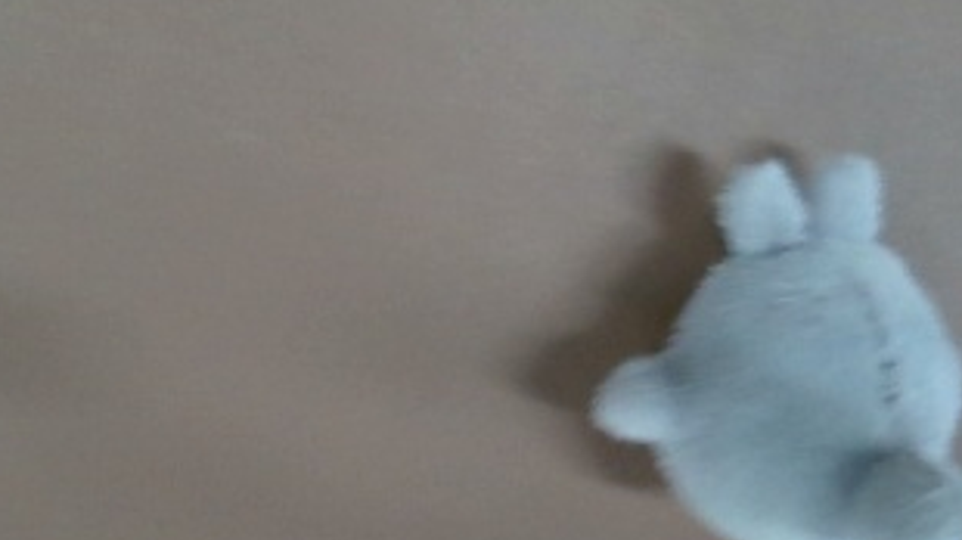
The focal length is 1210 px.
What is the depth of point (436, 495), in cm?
36.9
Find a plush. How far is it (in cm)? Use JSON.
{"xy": [805, 386], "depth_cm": 31.8}
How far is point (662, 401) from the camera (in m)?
0.330
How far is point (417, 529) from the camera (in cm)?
37.1
